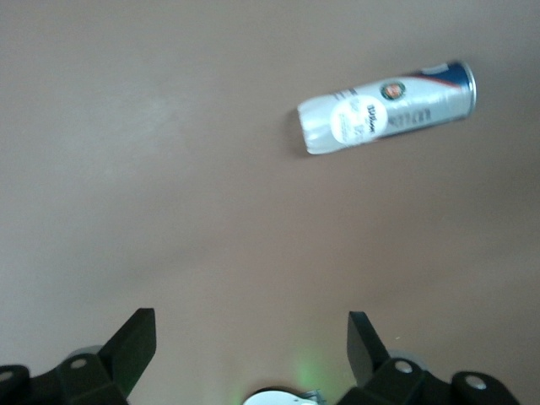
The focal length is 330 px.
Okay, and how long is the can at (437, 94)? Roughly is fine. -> around 21 centimeters
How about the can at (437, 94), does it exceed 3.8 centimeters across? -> yes
